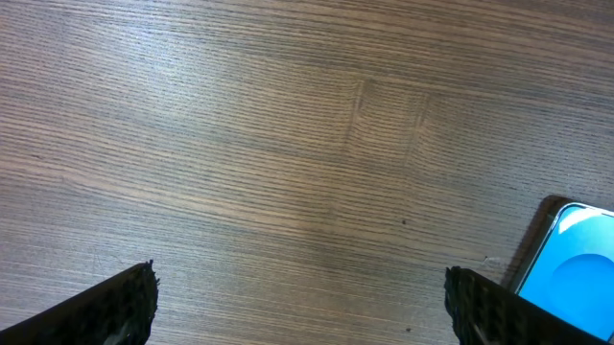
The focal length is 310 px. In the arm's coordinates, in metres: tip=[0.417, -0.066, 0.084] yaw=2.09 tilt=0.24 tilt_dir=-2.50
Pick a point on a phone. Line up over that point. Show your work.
Phone: pixel (566, 277)
Where the gripper would land: (310, 195)
Offset right in the image ≈ 0.159 m
Offset up in the image ≈ -0.049 m
Image right, in the arm's axes = (cos(yaw), sin(yaw)) = (cos(2.09), sin(2.09)) = (-0.496, 0.868)
Image up, in the arm's axes = (-sin(yaw), cos(yaw)) = (-0.868, -0.496)
Move = offset right * image right + offset up * image up = 0.159 * (-0.496, 0.868) + (-0.049) * (-0.868, -0.496) = (-0.036, 0.162) m
Goal = tip + move = (0.417, -0.066) + (-0.036, 0.162) = (0.381, 0.096) m
Distance to move = sqrt((-0.036)^2 + 0.162^2) = 0.166 m
Already lined up (within 0.02 m)? 0.166 >= 0.02, so no
